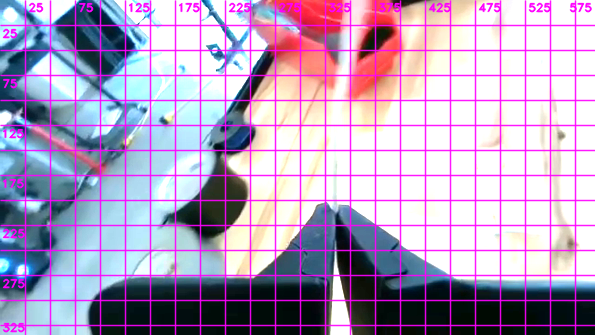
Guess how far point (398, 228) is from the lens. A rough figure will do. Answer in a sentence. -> Measured from the camera, point (398, 228) is 0.3m away.
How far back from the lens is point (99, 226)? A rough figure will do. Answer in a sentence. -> The estimated depth of point (99, 226) from the camera is 2.2m.
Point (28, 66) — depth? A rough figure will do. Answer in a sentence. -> Point (28, 66) lies at roughly 2.4m from the camera.
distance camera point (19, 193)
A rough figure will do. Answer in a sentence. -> The camera sees point (19, 193) at a depth of 2.9m.
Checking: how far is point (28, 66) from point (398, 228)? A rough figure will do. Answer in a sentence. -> A string stretched from point (28, 66) to point (398, 228) would measure 3.2m.
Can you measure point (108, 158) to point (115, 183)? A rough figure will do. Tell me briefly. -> Straight-line distance, point (108, 158) to point (115, 183): 0.5m.
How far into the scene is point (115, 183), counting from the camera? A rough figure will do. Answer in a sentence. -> The picture puts point (115, 183) at a depth of 2.5m.
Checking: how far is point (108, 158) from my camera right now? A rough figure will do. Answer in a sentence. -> Looking through the camera, point (108, 158) is about 2.8m away.
